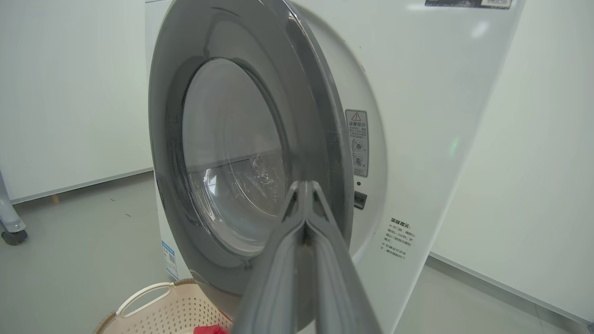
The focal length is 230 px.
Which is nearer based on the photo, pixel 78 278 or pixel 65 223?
pixel 78 278

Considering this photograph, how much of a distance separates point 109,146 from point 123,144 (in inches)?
2.15

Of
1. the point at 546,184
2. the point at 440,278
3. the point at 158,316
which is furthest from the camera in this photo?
the point at 440,278

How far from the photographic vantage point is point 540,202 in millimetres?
617

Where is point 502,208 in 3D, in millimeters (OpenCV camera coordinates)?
(626, 79, 676)

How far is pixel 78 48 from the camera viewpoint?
78.9 cm

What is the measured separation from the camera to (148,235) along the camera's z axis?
0.845 meters

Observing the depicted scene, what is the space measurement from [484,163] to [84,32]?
1412 millimetres

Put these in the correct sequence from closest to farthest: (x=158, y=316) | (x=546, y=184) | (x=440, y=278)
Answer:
(x=158, y=316) < (x=546, y=184) < (x=440, y=278)

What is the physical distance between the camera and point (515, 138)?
60.9 centimetres

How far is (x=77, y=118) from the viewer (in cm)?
86.8

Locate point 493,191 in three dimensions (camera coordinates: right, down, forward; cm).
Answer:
(59.7, 2.6, 67.6)

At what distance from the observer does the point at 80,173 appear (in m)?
0.948

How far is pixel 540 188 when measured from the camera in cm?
60.8

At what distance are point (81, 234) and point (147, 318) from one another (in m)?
0.605

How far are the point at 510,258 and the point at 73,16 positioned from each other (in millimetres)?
1664

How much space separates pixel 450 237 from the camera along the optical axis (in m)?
0.788

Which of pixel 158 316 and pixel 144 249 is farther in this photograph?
pixel 144 249

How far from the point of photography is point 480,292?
2.500ft

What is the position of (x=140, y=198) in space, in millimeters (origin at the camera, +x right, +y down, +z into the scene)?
(-737, 71, 1068)

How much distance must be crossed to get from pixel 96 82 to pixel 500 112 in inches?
54.53

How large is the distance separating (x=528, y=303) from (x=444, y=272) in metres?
0.274

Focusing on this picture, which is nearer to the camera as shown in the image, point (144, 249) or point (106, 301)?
point (106, 301)
